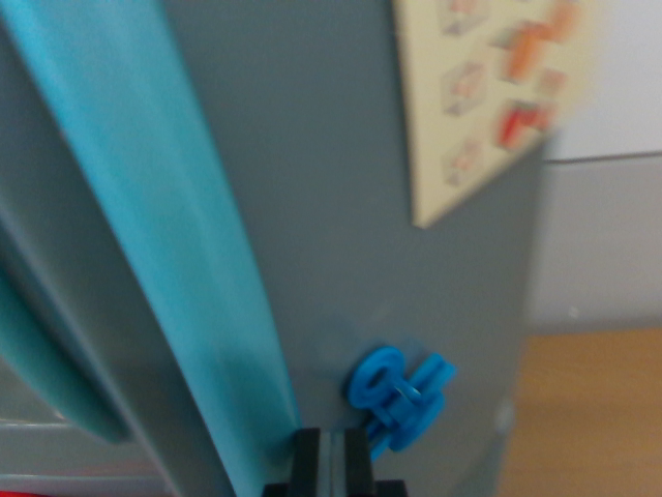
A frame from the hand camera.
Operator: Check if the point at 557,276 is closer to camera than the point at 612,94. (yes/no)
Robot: no
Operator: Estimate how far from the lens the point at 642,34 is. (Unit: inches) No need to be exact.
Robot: It's roughly 14 inches from the lens.
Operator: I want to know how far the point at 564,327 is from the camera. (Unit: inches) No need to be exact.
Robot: 19 inches or so.
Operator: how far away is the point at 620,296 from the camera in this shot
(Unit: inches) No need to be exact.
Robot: Approximately 19 inches.
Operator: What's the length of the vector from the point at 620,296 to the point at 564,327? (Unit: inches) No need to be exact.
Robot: Estimated: 2 inches.
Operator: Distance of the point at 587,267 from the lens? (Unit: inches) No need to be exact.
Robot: Roughly 18 inches from the viewpoint.
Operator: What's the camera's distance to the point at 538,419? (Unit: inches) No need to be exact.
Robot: Somewhere near 18 inches.
